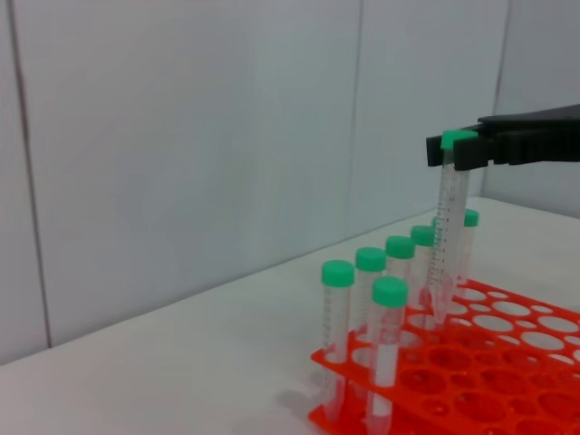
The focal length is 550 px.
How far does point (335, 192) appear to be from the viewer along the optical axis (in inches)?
26.94

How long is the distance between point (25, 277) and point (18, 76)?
0.15 m

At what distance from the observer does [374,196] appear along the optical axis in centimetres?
74.8

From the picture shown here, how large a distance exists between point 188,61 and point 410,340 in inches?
11.80

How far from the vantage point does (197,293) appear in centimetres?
56.6

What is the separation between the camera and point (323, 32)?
1.957 feet

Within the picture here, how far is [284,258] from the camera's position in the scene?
647 millimetres

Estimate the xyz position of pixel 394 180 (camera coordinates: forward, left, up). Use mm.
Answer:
(773, -155, 55)

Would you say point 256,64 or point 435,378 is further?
point 256,64

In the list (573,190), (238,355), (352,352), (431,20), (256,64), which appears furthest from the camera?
(573,190)

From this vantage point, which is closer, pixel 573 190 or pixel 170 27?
pixel 170 27

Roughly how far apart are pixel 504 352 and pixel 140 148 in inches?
12.90

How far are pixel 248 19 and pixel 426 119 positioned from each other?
0.36 meters

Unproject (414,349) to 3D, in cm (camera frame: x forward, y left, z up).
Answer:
(38.4, -9.1, -9.0)

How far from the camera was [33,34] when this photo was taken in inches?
15.54

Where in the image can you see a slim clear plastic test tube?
(448, 232)

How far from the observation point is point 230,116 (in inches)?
21.14

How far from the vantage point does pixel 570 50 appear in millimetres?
840
